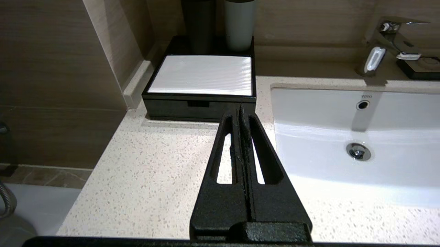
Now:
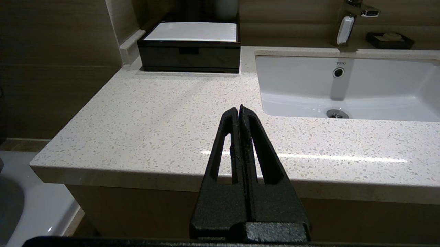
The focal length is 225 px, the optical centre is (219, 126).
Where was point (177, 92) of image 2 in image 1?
[186, 156]
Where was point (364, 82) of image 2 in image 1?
[391, 115]
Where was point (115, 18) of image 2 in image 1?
[116, 64]
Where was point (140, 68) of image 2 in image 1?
[146, 115]
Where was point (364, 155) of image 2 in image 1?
out of view
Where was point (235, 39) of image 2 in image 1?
[250, 90]
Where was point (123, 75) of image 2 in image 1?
[129, 126]
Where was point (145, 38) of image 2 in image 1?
[150, 88]
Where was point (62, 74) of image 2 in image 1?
[66, 115]
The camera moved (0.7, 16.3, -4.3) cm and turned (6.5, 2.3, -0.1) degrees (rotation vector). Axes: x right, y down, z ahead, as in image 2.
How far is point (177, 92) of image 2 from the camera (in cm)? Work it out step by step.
Same point in image 1: (186, 156)
Lens distortion: small
Without the rotation = (186, 156) rotated by (-6.5, -2.3, 0.1) degrees = (176, 183)
Parallax in y = 183 − 92 = 91 px
Pixels from centre = 183 − 126 = 57 px
Depth = (focal length × move down − pixels from centre × move ahead) ÷ parallax = (225 × 16.3 − 57 × (-4.3)) ÷ 91 = (3667.5 − (-245.1)) ÷ 91 = 3912.6 ÷ 91 = 43.0 cm
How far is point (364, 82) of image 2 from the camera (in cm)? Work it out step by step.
Same point in image 1: (391, 115)
Lens distortion: small
Without the rotation = (391, 115) rotated by (-6.5, -2.3, 0.1) degrees = (377, 141)
Parallax in y = 141 − 82 = 59 px
Pixels from centre = 141 − 126 = 15 px
Depth = (focal length × move down − pixels from centre × move ahead) ÷ parallax = (225 × 16.3 − 15 × (-4.3)) ÷ 59 = (3667.5 − (-64.5)) ÷ 59 = 3732 ÷ 59 = 63.3 cm
